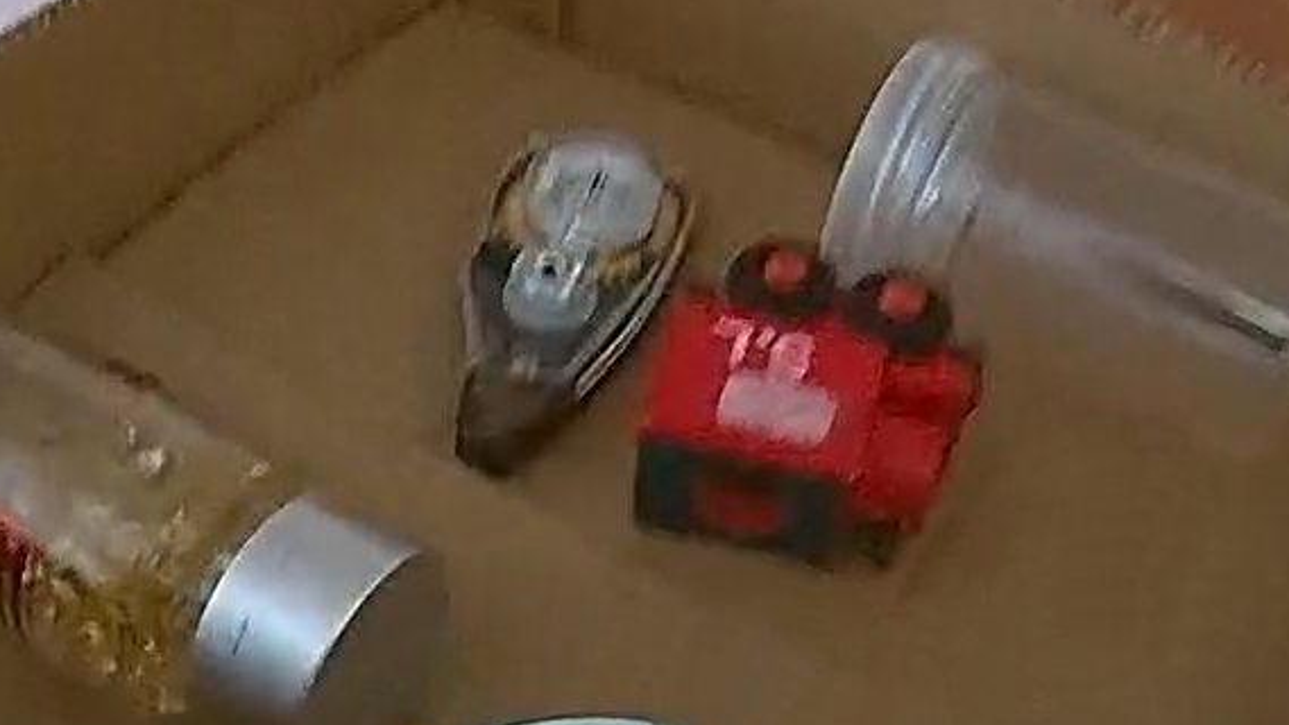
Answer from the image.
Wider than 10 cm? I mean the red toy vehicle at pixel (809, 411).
No.
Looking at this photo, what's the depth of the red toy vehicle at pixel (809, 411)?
Roughly 26.5 cm.
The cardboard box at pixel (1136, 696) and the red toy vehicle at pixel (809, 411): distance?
Roughly 7.2 cm.
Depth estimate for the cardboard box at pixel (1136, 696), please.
Roughly 26.7 cm.
